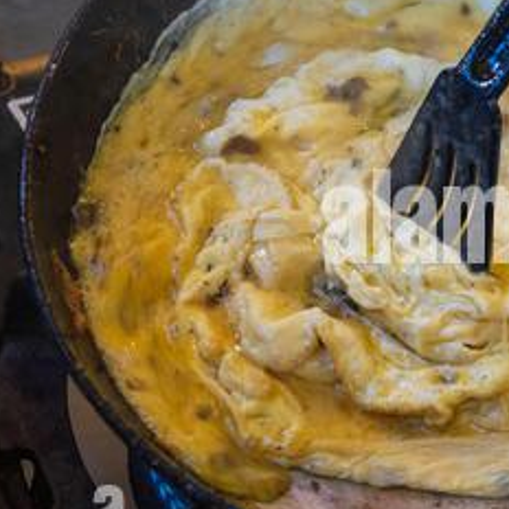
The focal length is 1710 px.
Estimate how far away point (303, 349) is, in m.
0.558
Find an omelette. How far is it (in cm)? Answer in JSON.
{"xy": [402, 323], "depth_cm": 57.2}
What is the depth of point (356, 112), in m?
0.629
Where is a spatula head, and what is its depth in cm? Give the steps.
Position in the image: (450, 167)
Edge pixels: (453, 69), (470, 268)
Span in pixels = √((470 − 453)² + (268 − 69)²) = 200 px
Actual span ≈ 6.7 cm
Distance = focal length × actual span / span in pixels = 1710 × 6.7 / 200 = 57.3 cm
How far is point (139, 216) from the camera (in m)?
0.590
